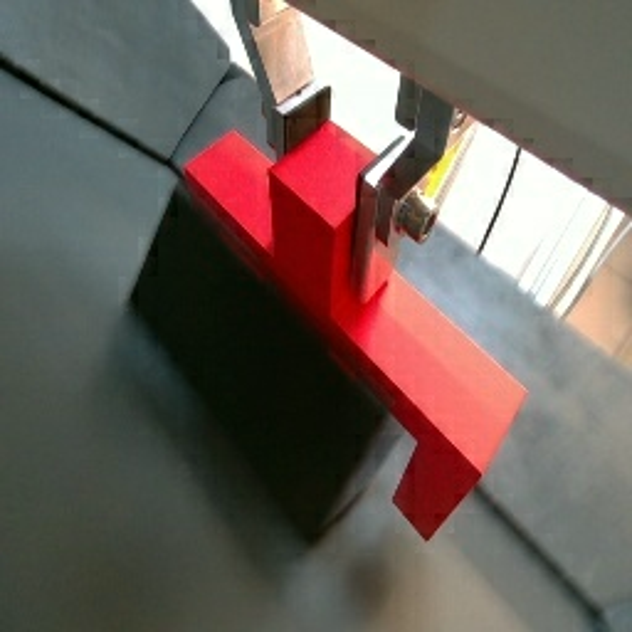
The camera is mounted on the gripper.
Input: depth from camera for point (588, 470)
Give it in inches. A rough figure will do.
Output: approx. 13in
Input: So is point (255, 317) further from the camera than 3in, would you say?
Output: yes
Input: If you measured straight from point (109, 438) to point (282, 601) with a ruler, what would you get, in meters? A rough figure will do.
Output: approx. 0.06m
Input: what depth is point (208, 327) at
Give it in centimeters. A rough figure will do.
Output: approx. 16cm
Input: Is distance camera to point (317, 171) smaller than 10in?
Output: yes
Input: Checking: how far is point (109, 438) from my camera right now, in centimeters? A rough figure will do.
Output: approx. 11cm
